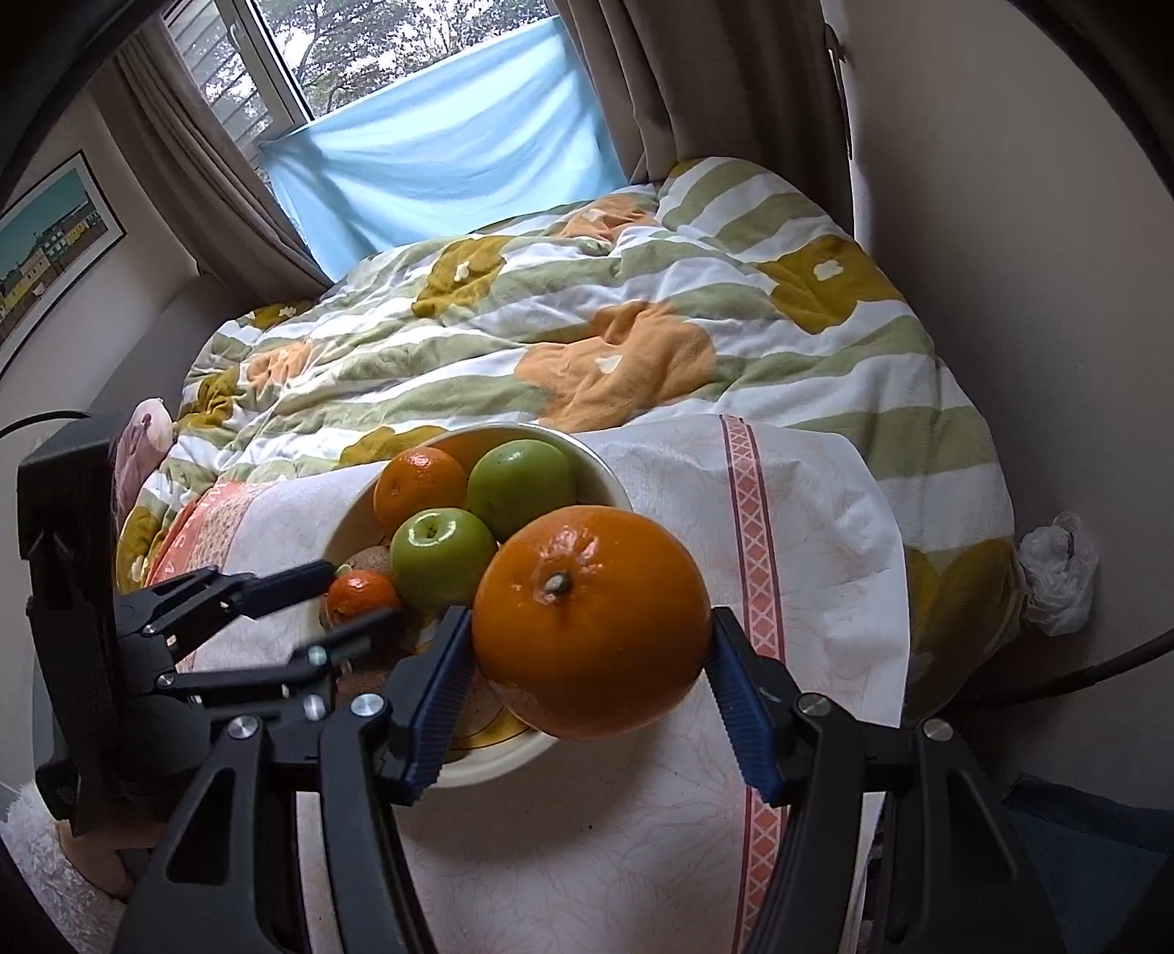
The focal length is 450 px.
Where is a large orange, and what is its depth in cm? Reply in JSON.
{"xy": [593, 604], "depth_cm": 9.0}
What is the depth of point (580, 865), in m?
0.146
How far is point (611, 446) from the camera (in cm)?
27.2
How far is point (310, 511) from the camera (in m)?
0.326
